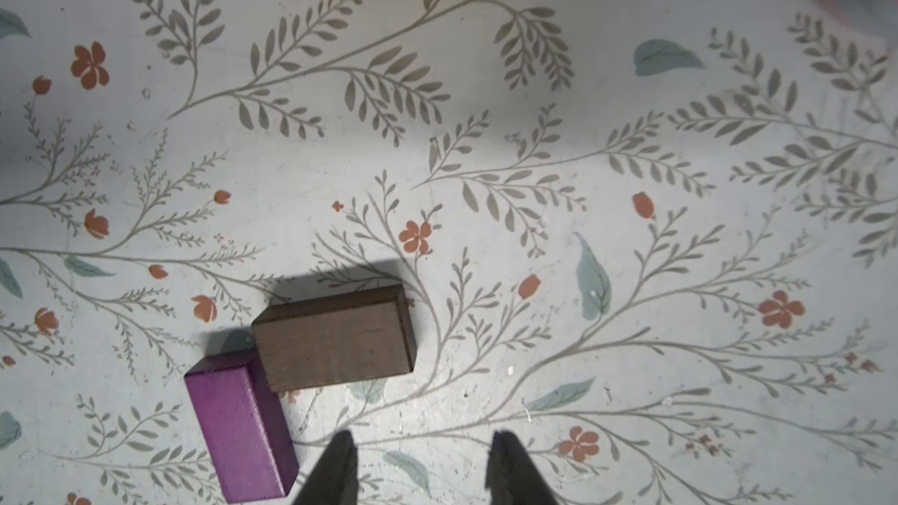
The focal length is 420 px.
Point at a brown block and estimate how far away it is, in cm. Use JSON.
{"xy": [341, 337], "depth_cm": 16.2}
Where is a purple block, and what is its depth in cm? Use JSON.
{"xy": [236, 405], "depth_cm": 17.1}
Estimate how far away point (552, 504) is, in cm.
7.1
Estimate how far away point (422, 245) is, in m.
0.167
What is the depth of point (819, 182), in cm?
14.8
